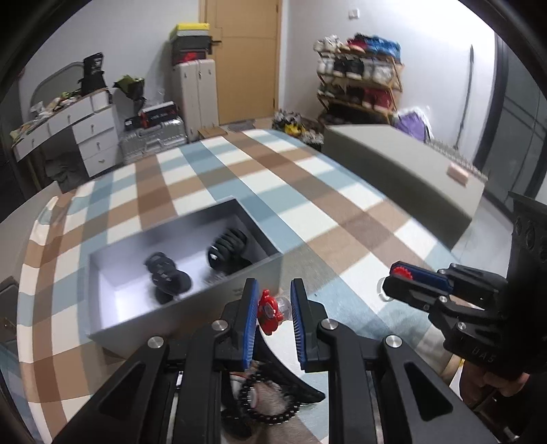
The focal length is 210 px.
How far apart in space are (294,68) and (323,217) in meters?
2.331

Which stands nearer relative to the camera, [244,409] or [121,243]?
[244,409]

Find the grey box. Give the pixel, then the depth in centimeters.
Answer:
[185, 309], 14.5 centimeters

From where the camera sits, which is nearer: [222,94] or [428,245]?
[428,245]

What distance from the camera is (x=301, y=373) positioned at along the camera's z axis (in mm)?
155

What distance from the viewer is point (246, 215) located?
21.1 cm

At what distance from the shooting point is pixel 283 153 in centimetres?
46.3

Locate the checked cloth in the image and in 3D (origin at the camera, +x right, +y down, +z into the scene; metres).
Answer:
(342, 219), at (0.101, -0.022, 0.302)

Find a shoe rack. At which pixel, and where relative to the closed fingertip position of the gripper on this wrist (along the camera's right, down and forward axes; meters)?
(359,82), offset (0.628, -1.147, 1.029)

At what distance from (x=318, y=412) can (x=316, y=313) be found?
4.86 inches

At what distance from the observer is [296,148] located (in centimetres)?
48.5

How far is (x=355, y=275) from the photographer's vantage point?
0.758 ft

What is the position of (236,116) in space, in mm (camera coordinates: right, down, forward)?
(-415, -1296, 2059)

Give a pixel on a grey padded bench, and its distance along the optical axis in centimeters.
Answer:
[393, 164], 37.0 centimeters

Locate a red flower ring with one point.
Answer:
(268, 313)

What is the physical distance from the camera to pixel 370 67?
96.2 cm

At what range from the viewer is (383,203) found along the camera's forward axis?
338mm

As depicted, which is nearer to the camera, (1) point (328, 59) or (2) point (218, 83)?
(1) point (328, 59)

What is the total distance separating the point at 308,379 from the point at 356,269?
0.140 m

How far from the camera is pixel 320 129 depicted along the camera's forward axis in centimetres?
169.2

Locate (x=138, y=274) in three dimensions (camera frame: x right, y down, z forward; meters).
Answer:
(-0.161, 0.048, 0.209)

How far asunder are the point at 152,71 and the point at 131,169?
1.687 m
